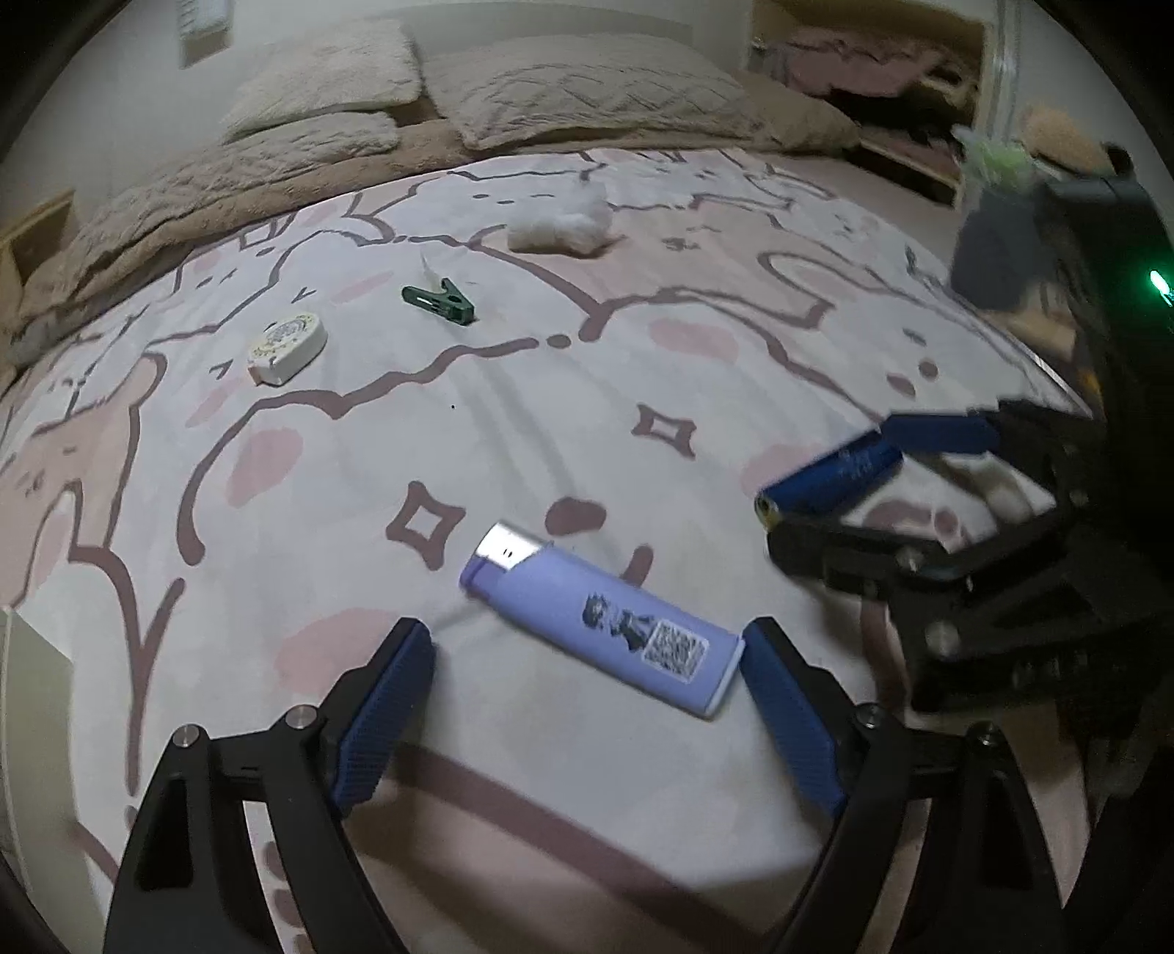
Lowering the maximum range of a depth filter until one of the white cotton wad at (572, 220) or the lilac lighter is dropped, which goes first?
The white cotton wad.
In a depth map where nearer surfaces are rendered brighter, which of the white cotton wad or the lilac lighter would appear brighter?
The lilac lighter.
